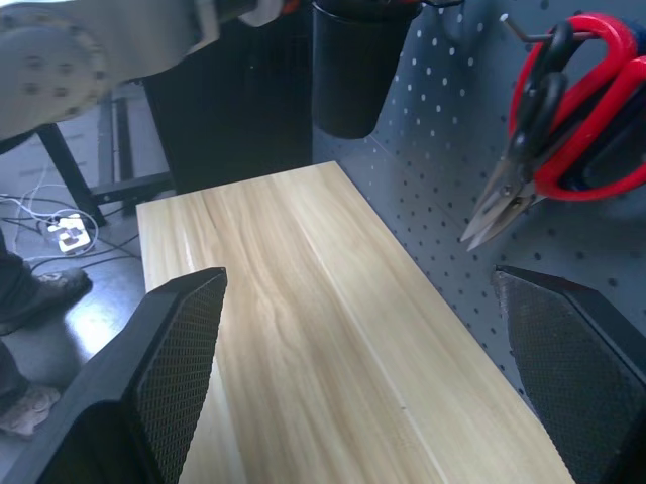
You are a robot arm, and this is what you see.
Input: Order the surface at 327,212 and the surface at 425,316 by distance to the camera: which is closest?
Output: The surface at 425,316
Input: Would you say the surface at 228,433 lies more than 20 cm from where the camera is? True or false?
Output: True
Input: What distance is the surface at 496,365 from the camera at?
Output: 36.5 cm
